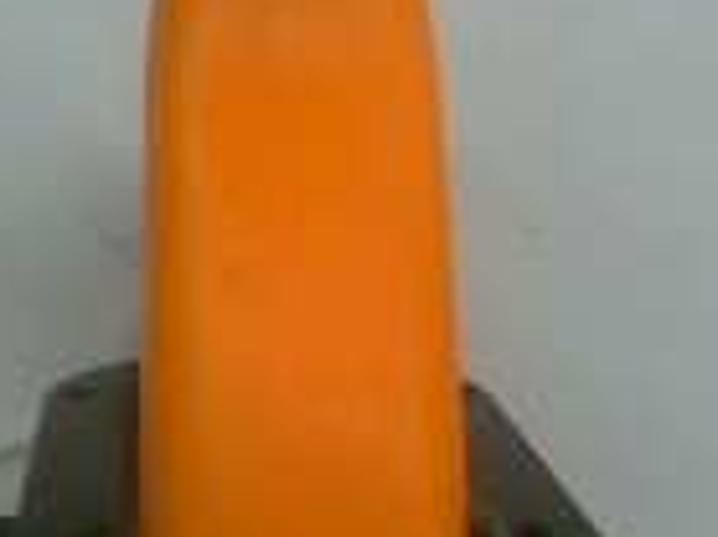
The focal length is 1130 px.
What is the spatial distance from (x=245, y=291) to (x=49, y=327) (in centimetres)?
9.3

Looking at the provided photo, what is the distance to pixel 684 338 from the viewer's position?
18.2cm

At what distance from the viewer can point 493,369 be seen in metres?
0.174

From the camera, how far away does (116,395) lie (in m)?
0.104

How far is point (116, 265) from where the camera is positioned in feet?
0.557

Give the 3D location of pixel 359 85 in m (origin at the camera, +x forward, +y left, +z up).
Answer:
(0.086, 0.000, 0.013)

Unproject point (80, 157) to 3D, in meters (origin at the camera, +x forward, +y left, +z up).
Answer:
(0.176, 0.044, 0.018)

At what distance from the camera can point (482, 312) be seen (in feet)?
0.583

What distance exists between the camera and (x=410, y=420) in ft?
0.257

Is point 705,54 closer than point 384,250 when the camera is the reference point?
No

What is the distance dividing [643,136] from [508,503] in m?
0.121

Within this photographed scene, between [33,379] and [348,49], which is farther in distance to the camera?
[33,379]

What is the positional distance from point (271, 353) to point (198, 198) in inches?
0.50

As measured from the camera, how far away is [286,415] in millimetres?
77

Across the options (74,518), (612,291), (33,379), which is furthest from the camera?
(612,291)

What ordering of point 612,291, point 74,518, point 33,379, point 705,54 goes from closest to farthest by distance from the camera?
point 74,518 < point 33,379 < point 612,291 < point 705,54

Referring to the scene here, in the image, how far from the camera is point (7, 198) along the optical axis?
17.1cm

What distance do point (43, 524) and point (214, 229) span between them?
0.024 meters

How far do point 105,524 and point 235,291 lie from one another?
19 mm

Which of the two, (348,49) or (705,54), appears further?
(705,54)

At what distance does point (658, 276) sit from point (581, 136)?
2.6 centimetres

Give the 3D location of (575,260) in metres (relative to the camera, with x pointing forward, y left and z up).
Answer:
(0.184, -0.032, 0.001)

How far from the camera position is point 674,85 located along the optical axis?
0.200 metres
